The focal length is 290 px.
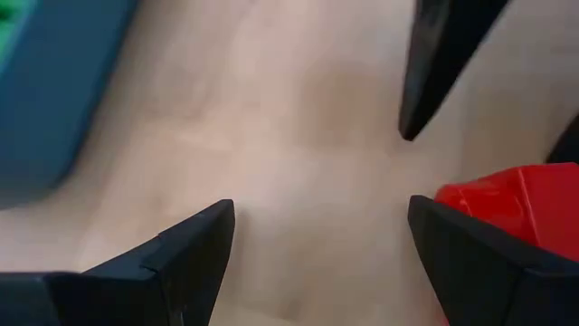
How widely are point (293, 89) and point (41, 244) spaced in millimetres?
119

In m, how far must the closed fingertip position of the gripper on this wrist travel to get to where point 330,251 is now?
0.014

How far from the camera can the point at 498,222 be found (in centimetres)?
8.2

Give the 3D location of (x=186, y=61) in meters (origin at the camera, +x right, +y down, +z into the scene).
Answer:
(-0.048, -0.048, 0.133)

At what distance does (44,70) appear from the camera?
0.314ft

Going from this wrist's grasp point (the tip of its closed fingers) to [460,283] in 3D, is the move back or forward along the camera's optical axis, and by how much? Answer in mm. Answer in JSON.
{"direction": "back", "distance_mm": 31}

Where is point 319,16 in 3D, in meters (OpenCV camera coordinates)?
(0.013, -0.070, 0.137)

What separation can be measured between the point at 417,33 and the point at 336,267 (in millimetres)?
84

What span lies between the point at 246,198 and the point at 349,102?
0.059 metres

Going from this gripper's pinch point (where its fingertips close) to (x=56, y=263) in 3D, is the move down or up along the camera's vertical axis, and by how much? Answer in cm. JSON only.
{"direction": "down", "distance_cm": 1.9}

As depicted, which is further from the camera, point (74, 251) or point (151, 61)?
point (151, 61)

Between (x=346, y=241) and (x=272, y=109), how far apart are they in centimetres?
6.2

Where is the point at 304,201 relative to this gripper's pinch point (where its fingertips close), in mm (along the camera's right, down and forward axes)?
(-5, -5, 6)

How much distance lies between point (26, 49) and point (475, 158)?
16.1 cm

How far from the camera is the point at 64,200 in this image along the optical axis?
0.118 meters

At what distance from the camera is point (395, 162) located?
0.119m

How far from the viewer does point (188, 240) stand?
73 mm

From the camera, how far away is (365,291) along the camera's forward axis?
0.107 m

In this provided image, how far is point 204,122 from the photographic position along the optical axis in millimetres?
125

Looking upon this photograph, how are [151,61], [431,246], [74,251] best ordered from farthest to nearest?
[151,61]
[74,251]
[431,246]

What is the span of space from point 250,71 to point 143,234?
81 millimetres

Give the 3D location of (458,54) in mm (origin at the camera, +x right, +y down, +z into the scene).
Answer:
(46, -31, 81)

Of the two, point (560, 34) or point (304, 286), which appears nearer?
point (304, 286)

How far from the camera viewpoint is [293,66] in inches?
5.16

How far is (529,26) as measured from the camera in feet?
0.436

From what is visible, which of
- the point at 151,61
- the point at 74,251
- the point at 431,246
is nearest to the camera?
the point at 431,246
